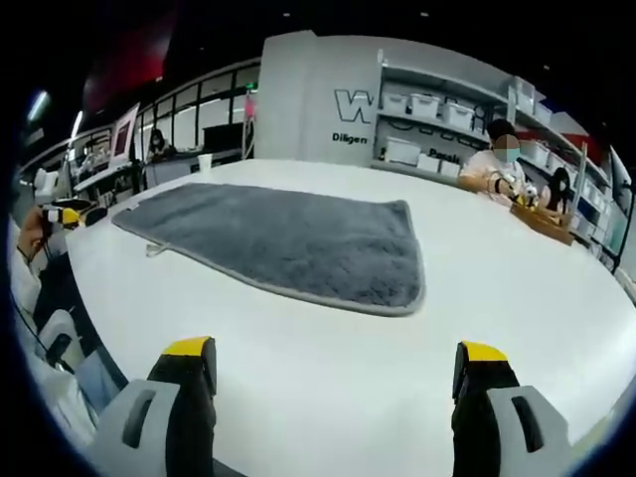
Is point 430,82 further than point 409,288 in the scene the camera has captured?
Yes

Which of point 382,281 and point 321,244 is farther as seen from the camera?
point 321,244

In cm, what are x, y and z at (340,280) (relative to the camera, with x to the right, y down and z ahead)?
(1.1, 3.6, 23.1)

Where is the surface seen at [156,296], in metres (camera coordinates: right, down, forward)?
(-0.194, 0.055, 0.170)

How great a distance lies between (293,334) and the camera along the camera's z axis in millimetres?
165

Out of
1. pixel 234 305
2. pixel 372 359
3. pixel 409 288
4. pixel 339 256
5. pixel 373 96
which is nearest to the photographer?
pixel 372 359

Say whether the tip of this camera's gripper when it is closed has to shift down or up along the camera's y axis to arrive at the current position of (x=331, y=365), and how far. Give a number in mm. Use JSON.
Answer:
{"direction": "down", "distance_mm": 34}

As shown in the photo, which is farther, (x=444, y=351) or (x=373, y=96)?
(x=373, y=96)

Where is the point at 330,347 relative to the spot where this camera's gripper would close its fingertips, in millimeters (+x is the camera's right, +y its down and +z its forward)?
(-11, 25, 29)

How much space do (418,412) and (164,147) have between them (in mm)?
3547

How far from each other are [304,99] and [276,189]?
2.545 m

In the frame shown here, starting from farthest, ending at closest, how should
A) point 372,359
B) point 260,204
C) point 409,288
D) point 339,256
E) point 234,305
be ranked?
1. point 260,204
2. point 339,256
3. point 409,288
4. point 234,305
5. point 372,359

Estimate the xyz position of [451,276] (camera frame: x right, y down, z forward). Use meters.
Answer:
(0.167, 0.040, 0.254)

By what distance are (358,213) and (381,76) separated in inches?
107.53

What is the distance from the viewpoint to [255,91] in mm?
2732

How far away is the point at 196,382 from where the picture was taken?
6.0cm

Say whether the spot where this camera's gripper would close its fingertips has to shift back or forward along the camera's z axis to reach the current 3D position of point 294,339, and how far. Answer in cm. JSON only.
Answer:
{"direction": "forward", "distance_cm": 3.4}

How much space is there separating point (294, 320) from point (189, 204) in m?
0.426

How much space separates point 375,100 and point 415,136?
0.707 meters

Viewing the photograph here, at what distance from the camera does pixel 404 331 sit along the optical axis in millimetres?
175

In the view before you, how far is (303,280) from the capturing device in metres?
0.226

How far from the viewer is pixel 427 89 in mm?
1891

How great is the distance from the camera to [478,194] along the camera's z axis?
102.1cm

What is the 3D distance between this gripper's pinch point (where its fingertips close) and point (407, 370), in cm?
6.6

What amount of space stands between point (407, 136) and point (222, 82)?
3.606 meters

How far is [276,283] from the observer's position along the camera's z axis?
21.7 centimetres

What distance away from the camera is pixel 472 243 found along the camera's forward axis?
1.176 feet
